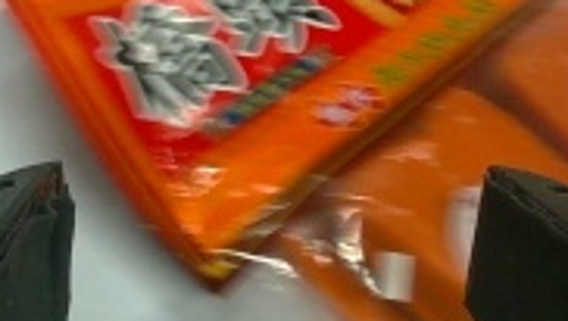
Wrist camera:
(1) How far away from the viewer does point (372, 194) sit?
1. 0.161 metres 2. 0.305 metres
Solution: 1
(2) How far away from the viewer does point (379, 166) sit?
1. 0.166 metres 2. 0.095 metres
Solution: 1
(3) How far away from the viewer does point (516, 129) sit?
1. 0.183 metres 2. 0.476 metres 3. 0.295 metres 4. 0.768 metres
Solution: 1
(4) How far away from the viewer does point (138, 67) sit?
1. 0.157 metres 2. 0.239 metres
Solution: 1
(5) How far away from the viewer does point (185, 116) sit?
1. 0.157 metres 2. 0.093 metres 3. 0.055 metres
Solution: 1
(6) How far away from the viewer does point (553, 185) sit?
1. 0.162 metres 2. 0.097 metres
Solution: 2
